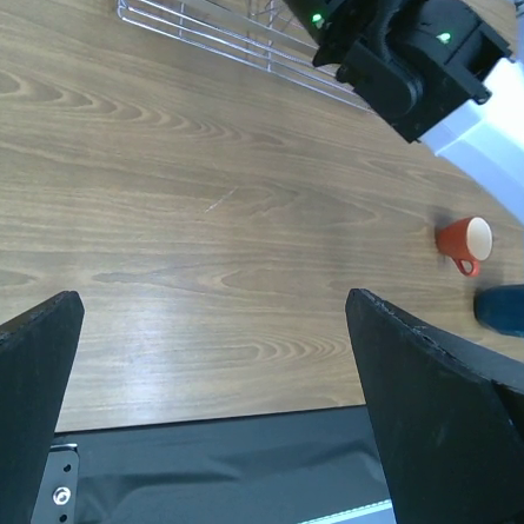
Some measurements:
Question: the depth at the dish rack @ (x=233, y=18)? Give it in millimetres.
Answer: 519 millimetres

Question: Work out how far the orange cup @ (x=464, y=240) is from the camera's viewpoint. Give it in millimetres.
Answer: 634 millimetres

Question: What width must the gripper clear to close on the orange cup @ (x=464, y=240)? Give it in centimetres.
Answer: 6.6 centimetres

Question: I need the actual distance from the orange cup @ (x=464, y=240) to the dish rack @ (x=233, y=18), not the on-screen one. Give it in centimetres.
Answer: 42.6 centimetres

